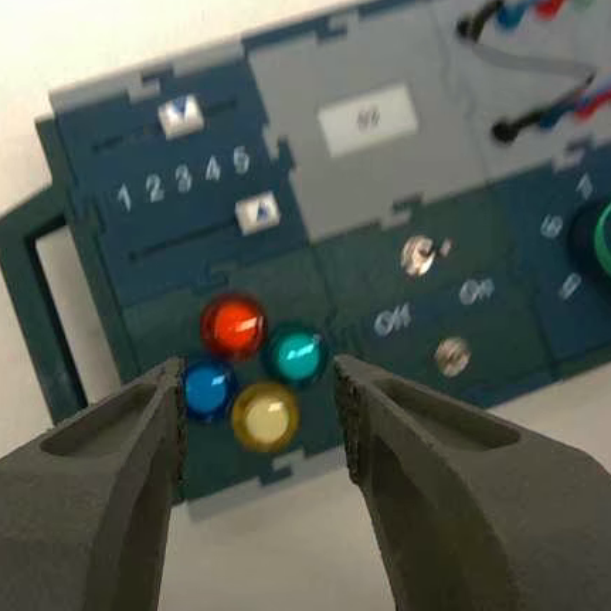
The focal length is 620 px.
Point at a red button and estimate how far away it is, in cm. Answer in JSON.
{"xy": [233, 316], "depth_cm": 29.3}
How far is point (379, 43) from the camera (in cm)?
31.4
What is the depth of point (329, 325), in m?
0.306
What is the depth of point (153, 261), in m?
0.300
